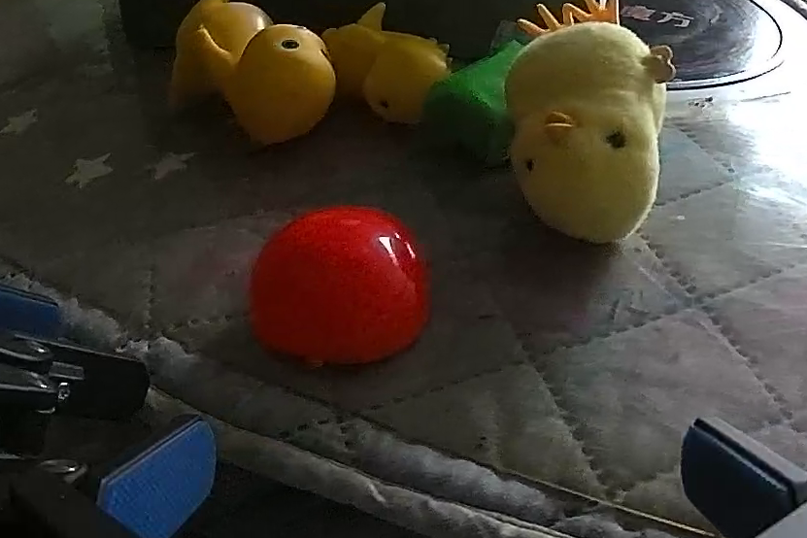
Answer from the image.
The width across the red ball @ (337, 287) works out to 2in.
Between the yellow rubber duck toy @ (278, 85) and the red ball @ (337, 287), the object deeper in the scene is the yellow rubber duck toy.
